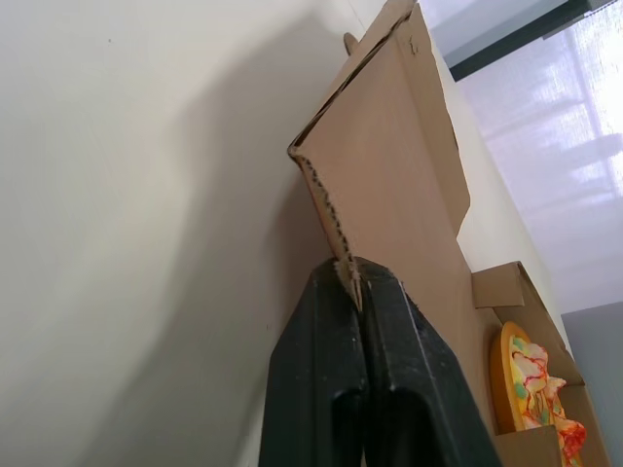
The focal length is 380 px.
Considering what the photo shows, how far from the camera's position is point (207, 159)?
0.120 m

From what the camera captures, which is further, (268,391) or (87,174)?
(87,174)

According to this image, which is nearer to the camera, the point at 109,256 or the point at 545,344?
the point at 109,256

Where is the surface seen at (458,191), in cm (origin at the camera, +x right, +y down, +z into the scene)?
(11.9, -3.4, 31.7)

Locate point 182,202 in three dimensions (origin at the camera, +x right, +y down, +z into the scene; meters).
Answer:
(-0.037, -0.008, 0.106)

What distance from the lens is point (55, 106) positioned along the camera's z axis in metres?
0.089

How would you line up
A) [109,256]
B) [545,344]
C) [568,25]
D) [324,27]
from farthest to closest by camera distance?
[568,25], [545,344], [324,27], [109,256]

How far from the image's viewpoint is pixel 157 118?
4.36 inches

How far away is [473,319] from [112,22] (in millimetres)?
280

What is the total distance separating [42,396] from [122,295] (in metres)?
0.024

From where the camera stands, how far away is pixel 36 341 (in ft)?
0.232

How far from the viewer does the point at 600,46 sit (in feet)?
2.448

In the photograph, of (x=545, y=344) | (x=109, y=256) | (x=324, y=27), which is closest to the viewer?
(x=109, y=256)

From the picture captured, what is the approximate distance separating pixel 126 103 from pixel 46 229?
4.3 cm

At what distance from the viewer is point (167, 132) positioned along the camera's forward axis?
4.39 inches

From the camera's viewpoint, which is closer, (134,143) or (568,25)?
(134,143)

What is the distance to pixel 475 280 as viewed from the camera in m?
0.311

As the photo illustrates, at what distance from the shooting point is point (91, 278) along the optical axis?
81mm

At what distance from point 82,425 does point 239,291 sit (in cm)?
4.8

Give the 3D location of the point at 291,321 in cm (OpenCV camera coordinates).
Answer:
(-0.4, 1.6, 6.8)

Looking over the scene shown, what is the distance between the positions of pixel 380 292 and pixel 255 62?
12.7cm

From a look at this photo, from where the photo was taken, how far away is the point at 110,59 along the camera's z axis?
0.344ft

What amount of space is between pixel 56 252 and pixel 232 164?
61 mm
